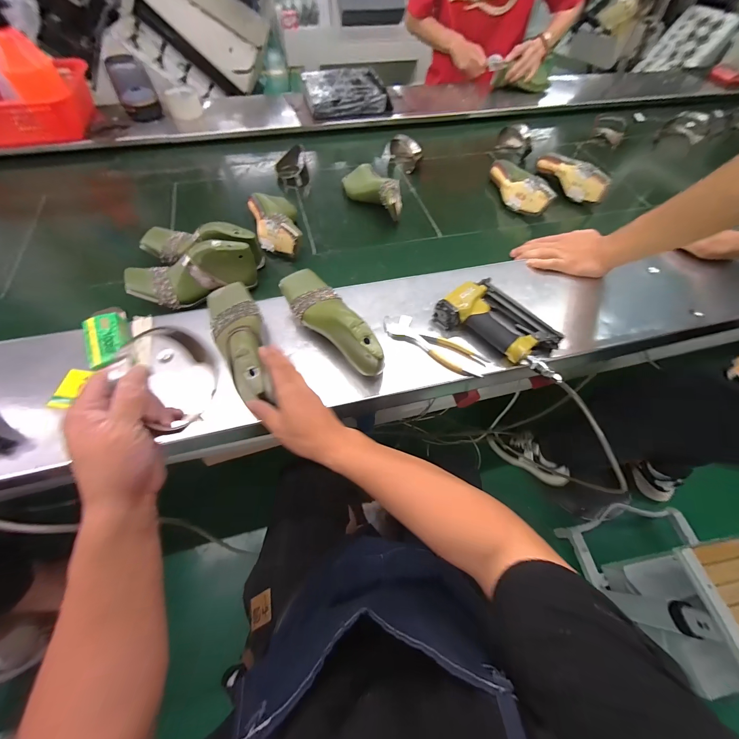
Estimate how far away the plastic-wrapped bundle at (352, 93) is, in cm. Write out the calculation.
Endpoints: (304, 97), (387, 89)
Physical size ~ 26.8 cm
Apparent size = sqrt((387 - 304)**2 + (97 - 89)**2) = 83 px
Focal length ~ 310 px
Depth = focal length * physical size / apparent size = 310 * 26.8 / 83 = 100.1 cm
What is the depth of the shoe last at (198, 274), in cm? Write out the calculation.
Endpoints: (126, 293), (252, 253)
Physical size ~ 25.2 cm
Apparent size = sqrt((252 - 126)**2 + (293 - 253)**2) = 132 px
Depth = focal length * physical size / apparent size = 310 * 25.2 / 132 = 59.2 cm
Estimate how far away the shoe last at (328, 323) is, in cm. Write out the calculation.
Endpoints: (285, 276), (381, 372)
Physical size ~ 22.1 cm
Apparent size = sqrt((381 - 285)**2 + (372 - 276)**2) = 136 px
Depth = focal length * physical size / apparent size = 310 * 22.1 / 136 = 50.4 cm
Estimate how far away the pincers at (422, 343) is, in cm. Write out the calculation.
Endpoints: (383, 320), (483, 376)
Physical size ~ 20.0 cm
Apparent size = sqrt((483 - 383)**2 + (376 - 320)**2) = 115 px
Depth = focal length * physical size / apparent size = 310 * 20.0 / 115 = 53.9 cm
